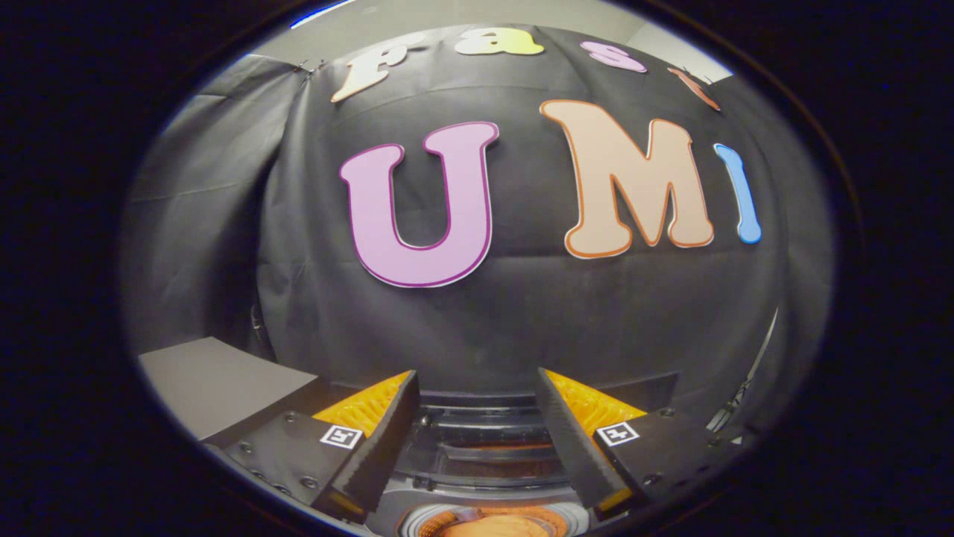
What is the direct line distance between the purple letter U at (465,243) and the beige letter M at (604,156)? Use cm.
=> 26.3cm
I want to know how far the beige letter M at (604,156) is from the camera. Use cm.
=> 28.8cm
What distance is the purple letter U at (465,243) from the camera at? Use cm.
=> 34.5cm
